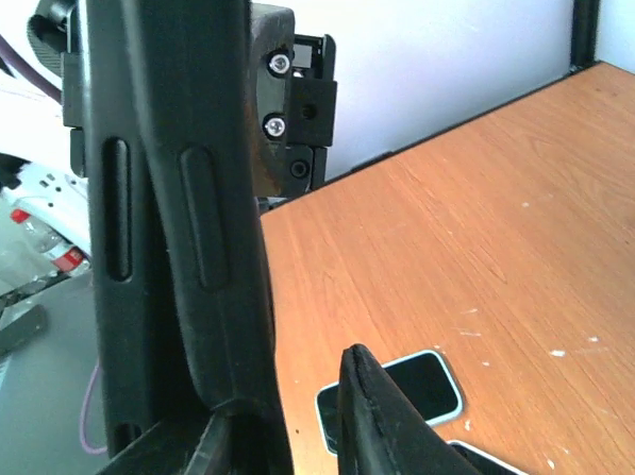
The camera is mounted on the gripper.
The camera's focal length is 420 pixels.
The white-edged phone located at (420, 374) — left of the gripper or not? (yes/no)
no
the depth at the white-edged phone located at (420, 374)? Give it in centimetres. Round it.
46
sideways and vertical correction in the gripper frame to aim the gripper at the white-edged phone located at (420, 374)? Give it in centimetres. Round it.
right by 13; down by 29
